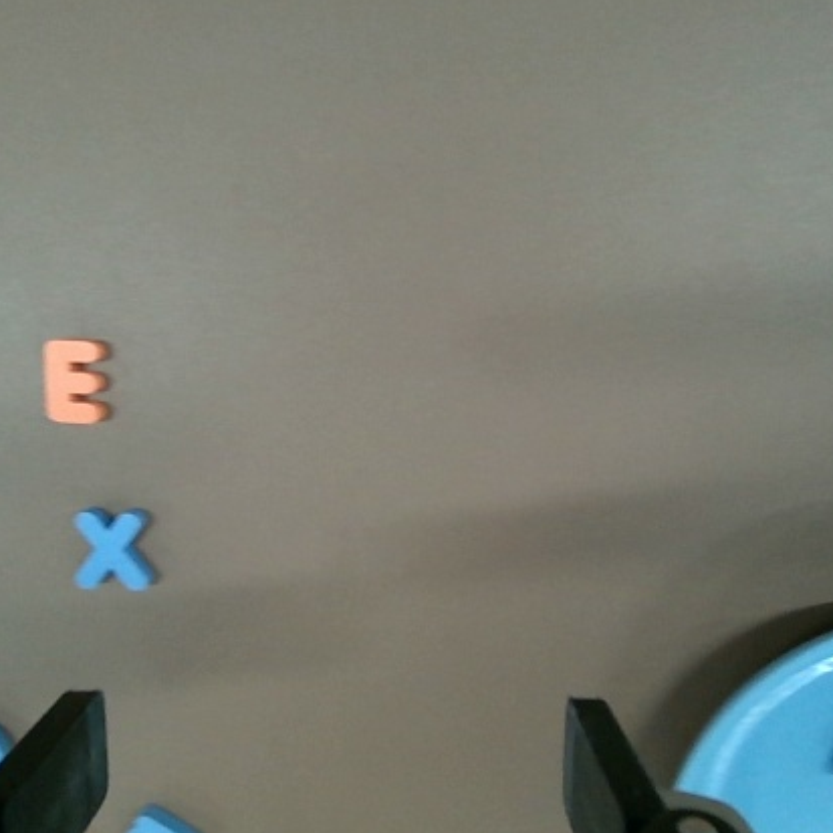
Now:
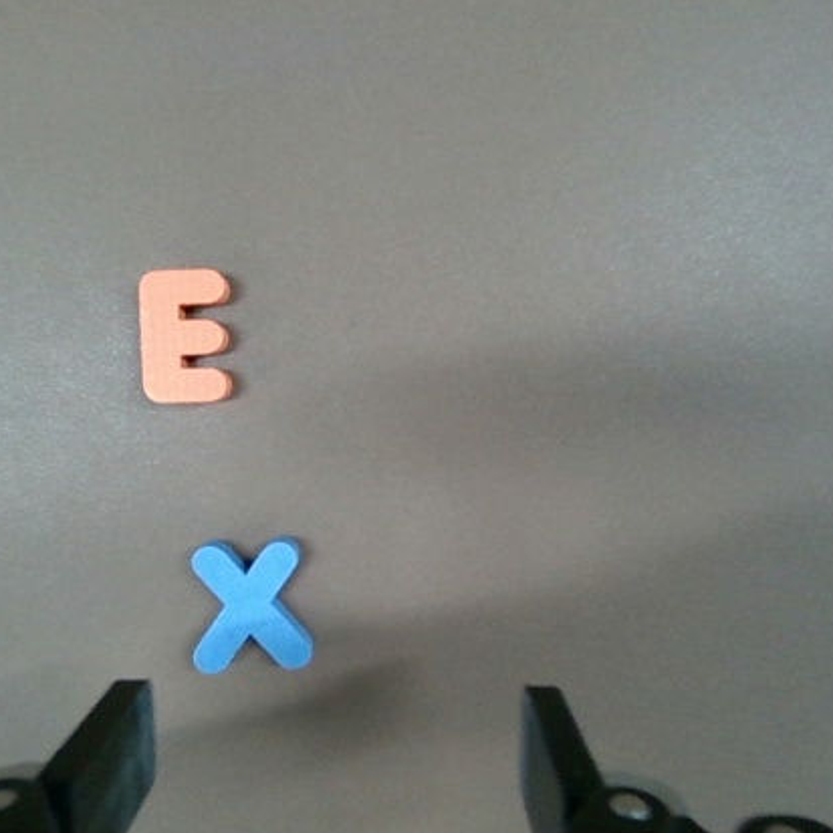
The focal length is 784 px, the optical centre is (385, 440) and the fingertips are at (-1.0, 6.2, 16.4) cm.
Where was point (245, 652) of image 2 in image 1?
[106, 578]
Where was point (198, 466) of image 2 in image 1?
[79, 462]
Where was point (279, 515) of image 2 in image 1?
[136, 494]
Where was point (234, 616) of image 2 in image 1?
[101, 556]
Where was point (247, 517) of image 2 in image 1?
[113, 494]
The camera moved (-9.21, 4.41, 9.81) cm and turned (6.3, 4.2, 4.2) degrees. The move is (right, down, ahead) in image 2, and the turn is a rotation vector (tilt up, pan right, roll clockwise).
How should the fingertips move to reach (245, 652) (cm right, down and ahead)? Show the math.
Match in image 1: (106, 578)
Lens distortion: small
Without the rotation = (106, 578) rotated by (-6.3, -4.2, -4.2) degrees = (45, 698)
Disparity in x = 45 − 245 = -200 px
Pixels from centre = 45 − 385 = -340 px
Depth = (focal length × move right − pixels from centre × move ahead) ÷ disparity = (784 × (-9.21) − (-340) × 9.81) ÷ (-200) = (-7220.64 − (-3335.4)) ÷ (-200) = -3885.24 ÷ (-200) = 19.4 cm
Right of the camera = (x − centre x) × depth ÷ focal length = (245 − 385) × 19.4 ÷ 784 = -3.5 cm
Down from the camera = (y − centre y) × depth ÷ focal length = (652 − 440) × 19.4 ÷ 784 = 5.2 cm
Offset = (right, down, depth) − fingertips = (-3.5, 5.2, 19.4) − (-1.0, 6.2, 16.4) = (-2.5, -1.0, 3.0) cm
Is that point where the fingertips would close? no
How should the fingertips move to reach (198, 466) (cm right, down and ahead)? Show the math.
Match in image 1: (79, 462)
Lens distortion: small
Without the rotation = (79, 462) rotated by (-6.3, -4.2, -4.2) degrees = (13, 577)
Disparity in x = 13 − 198 = -185 px
Pixels from centre = 13 − 385 = -372 px
Depth = (focal length × move right − pixels from centre × move ahead) ÷ disparity = (784 × (-9.21) − (-372) × 9.81) ÷ (-185) = (-7220.64 − (-3649.32)) ÷ (-185) = -3571.32 ÷ (-185) = 19.3 cm
Right of the camera = (x − centre x) × depth ÷ focal length = (198 − 385) × 19.3 ÷ 784 = -4.6 cm
Down from the camera = (y − centre y) × depth ÷ focal length = (466 − 440) × 19.3 ÷ 784 = 0.6 cm
Offset = (right, down, depth) − fingertips = (-4.6, 0.6, 19.3) − (-1.0, 6.2, 16.4) = (-3.6, -5.6, 2.9) cm
Is that point where the fingertips would close? no
